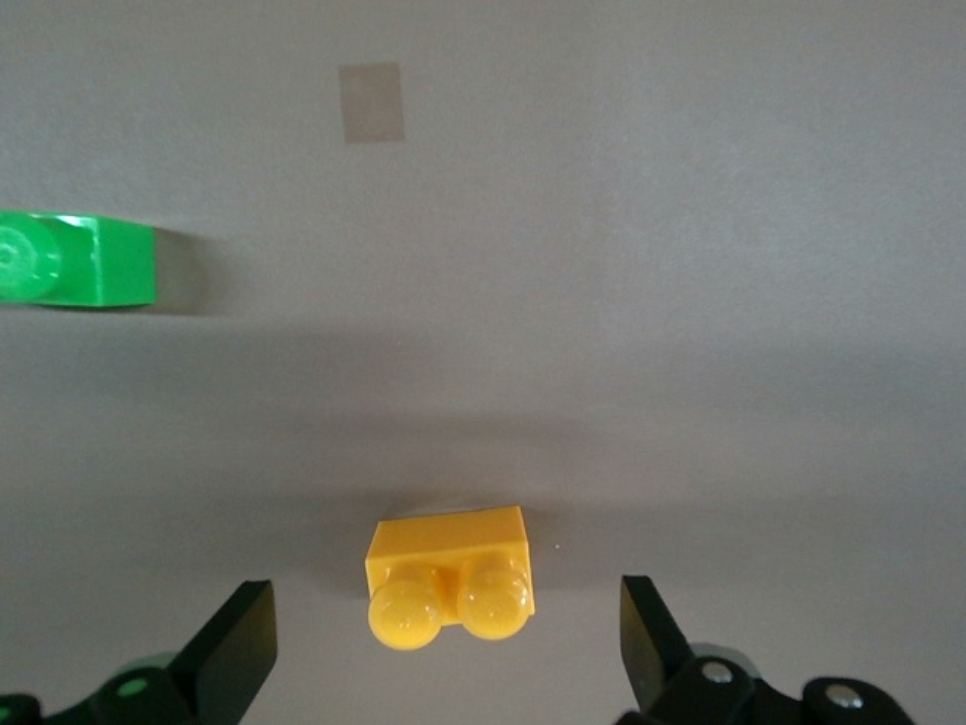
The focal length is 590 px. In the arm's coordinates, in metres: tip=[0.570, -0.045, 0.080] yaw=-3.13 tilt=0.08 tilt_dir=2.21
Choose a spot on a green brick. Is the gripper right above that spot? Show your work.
Green brick: pixel (76, 260)
Spot straight below the gripper: (454, 483)
Error right in the image ≈ -0.120 m
Error up in the image ≈ 0.095 m
Image right, in the arm's axes = (cos(yaw), sin(yaw)) = (cos(-3.13), sin(-3.13)) = (-1.000, -0.012)
Image up, in the arm's axes = (-sin(yaw), cos(yaw)) = (0.012, -1.000)
Move = error right × image right + error up × image up = -0.120 × (-1.000, -0.012) + 0.095 × (0.012, -1.000) = (0.121, -0.094) m
Goal = tip + move = (0.570, -0.045) + (0.121, -0.094) = (0.691, -0.139) m
Length of the move = √(0.121² + (-0.094)²) = 0.153 m
Lined up (within 0.02 m)? 0.153 ≥ 0.02, so no
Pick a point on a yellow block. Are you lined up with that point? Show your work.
Yellow block: pixel (450, 573)
Spot straight below the gripper: (454, 483)
Error right in the image ≈ -0.002 m
Error up in the image ≈ -0.024 m
Image right, in the arm's axes = (cos(yaw), sin(yaw)) = (cos(-3.13), sin(-3.13)) = (-1.000, -0.012)
Image up, in the arm's axes = (-sin(yaw), cos(yaw)) = (0.012, -1.000)
Move = error right × image right + error up × image up = -0.002 × (-1.000, -0.012) + (-0.024) × (0.012, -1.000) = (0.002, 0.024) m
Goal = tip + move = (0.570, -0.045) + (0.002, 0.024) = (0.572, -0.021) m
Length of the move = √(0.002² + 0.024²) = 0.024 m
Lined up (within 0.02 m)? 0.024 ≥ 0.02, so no
